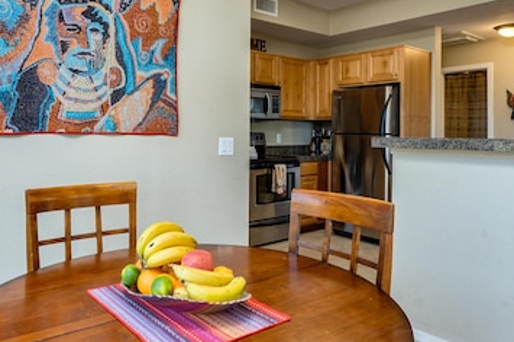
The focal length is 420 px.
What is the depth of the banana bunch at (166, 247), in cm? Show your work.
Edges: (137, 245), (197, 245)
Physical size ≈ 16.6 cm
Apparent size = 197 − 137 = 60 px
Distance = focal length × physical size ÷ apparent size = 420 × 16.6 ÷ 60 = 116.2 cm
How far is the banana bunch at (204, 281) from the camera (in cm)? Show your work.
Edges: (175, 277), (245, 281)
Physical size ≈ 17.2 cm
Apparent size = √((245 − 175)² + (281 − 277)²) = 70 px
Distance = focal length × physical size ÷ apparent size = 420 × 17.2 ÷ 70 = 103.2 cm
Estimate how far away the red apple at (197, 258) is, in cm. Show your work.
Edges: (181, 260), (214, 266)
Physical size ≈ 8.8 cm
Apparent size = √((214 − 181)² + (266 − 260)²) = 34 px
Distance = focal length × physical size ÷ apparent size = 420 × 8.8 ÷ 34 = 108.7 cm
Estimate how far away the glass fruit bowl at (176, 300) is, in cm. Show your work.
Edges: (122, 291), (251, 296)
Physical size ≈ 31.1 cm
Apparent size = √((251 − 122)² + (296 − 291)²) = 129 px
Distance = focal length × physical size ÷ apparent size = 420 × 31.1 ÷ 129 = 101.3 cm
